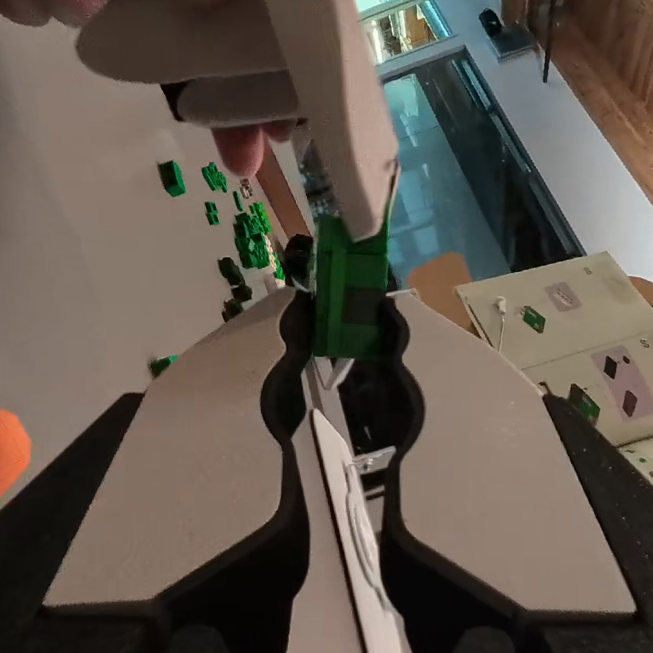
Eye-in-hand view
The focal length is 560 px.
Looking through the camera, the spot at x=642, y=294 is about 22 inches away.
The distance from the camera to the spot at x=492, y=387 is 4 inches.
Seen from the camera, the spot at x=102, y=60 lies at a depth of 5 inches.
